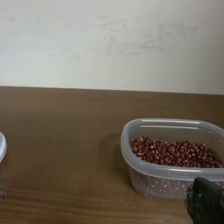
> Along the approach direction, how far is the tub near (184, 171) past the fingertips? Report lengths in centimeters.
around 11.5 centimeters
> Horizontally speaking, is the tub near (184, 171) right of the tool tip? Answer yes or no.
yes
